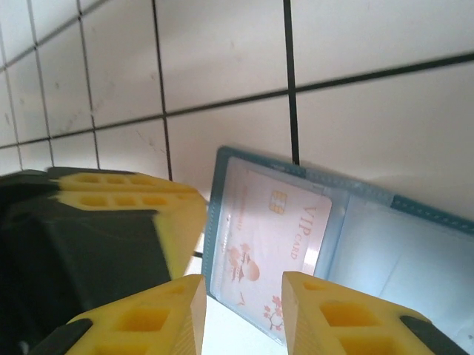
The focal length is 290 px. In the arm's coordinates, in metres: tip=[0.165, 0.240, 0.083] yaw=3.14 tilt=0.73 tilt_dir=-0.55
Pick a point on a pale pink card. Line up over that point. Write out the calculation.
Pale pink card: pixel (275, 240)
Spot straight below the gripper: (325, 236)
Offset right in the image: about -0.028 m
Offset up in the image: about -0.007 m
Image right, in the arm's axes = (cos(yaw), sin(yaw)) = (cos(3.14), sin(3.14)) = (-1.000, 0.002)
Image up, in the arm's axes = (-sin(yaw), cos(yaw)) = (-0.002, -1.000)
Move = offset right * image right + offset up * image up = -0.028 * (-1.000, 0.002) + (-0.007) * (-0.002, -1.000) = (0.028, 0.007) m
Goal = tip + move = (0.165, 0.240) + (0.028, 0.007) = (0.193, 0.247) m
Distance to move = sqrt(0.028^2 + 0.007^2) = 0.029 m
Lined up to begin with (within 0.02 m)? 0.029 >= 0.02, so no
